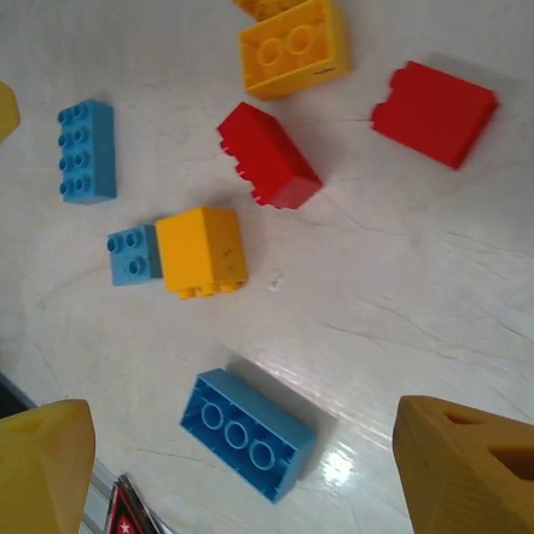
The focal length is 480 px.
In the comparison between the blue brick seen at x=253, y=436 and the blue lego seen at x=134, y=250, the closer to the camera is the blue brick.
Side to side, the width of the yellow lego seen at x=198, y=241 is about 4.3 centimetres.
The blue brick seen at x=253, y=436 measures 3.6 centimetres across.
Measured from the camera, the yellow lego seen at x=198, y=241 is 23.6 centimetres away.
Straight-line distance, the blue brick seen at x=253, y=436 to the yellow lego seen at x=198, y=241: 9.9 centimetres.
